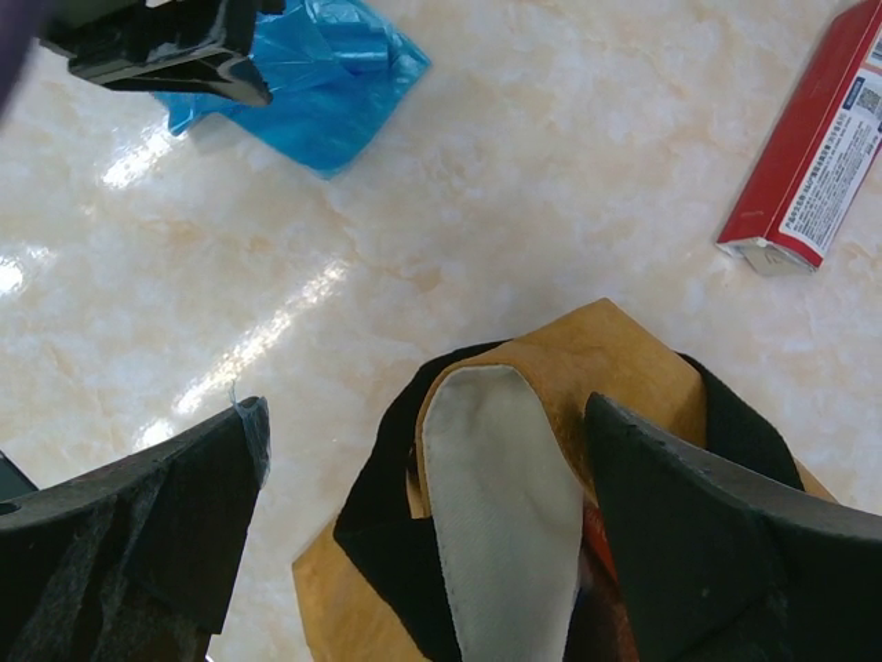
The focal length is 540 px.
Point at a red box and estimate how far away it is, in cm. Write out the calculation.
Pixel: (824, 141)
Endpoints: (782, 116), (871, 163)
Span in the image = sqrt((871 - 782)^2 + (163 - 116)^2) = 101 px
Real span: about 6.4 cm
Distance from the camera = focal length * real span / span in the image = 540 * 6.4 / 101 = 34.2 cm
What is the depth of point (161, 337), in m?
0.346
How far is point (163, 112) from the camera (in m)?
0.343
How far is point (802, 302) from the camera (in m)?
0.387
